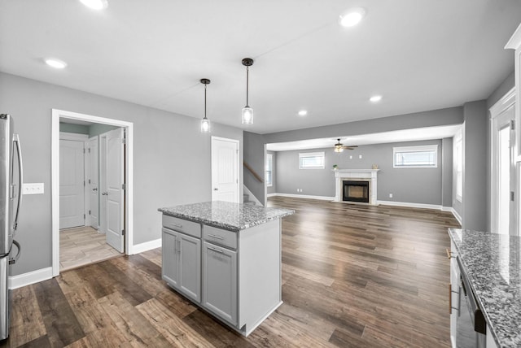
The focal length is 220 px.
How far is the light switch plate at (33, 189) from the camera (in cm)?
266.2
